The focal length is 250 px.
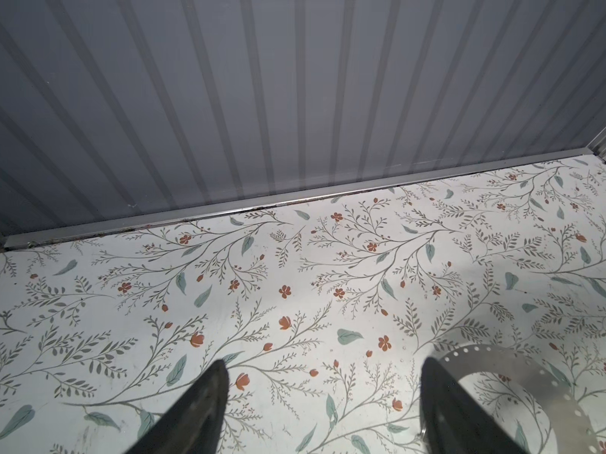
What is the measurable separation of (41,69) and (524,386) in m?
0.621

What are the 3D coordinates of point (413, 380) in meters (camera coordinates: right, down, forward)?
(0.130, 0.166, 0.286)

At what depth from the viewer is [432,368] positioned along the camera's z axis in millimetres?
83

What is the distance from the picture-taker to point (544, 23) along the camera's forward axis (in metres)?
0.330

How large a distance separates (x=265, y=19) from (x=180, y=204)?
0.996 ft

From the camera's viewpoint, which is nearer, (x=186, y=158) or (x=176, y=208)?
(x=186, y=158)

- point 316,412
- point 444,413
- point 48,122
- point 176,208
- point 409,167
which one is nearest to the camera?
point 444,413

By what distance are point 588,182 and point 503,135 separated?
0.619ft

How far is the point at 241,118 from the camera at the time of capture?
363mm

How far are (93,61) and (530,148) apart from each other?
0.761m

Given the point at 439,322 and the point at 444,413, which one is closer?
the point at 444,413

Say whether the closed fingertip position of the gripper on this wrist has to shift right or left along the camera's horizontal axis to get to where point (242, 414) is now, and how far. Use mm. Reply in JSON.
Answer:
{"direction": "left", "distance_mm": 70}

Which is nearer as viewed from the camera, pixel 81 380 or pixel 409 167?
pixel 81 380

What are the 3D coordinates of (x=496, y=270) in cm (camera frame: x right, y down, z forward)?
(29.2, 6.1, 36.1)

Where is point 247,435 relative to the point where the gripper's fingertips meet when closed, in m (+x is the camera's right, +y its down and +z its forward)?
(-0.063, 0.148, 0.172)

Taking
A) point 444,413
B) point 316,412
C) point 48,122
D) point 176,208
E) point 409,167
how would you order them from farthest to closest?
point 409,167 → point 176,208 → point 48,122 → point 316,412 → point 444,413

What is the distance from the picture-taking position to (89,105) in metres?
0.320

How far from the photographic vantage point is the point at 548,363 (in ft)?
0.947

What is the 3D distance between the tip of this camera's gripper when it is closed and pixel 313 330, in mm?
239

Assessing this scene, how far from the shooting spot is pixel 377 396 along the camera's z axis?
0.279 m

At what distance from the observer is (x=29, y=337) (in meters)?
0.329

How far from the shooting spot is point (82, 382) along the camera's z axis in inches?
11.81

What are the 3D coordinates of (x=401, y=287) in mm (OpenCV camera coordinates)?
(140, 80, 351)

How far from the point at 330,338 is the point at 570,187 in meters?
0.547

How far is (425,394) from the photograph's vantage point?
0.086m

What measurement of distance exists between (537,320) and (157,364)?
1.585ft

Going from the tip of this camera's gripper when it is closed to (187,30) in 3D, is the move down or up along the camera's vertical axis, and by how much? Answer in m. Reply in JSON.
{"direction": "up", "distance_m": 0.245}
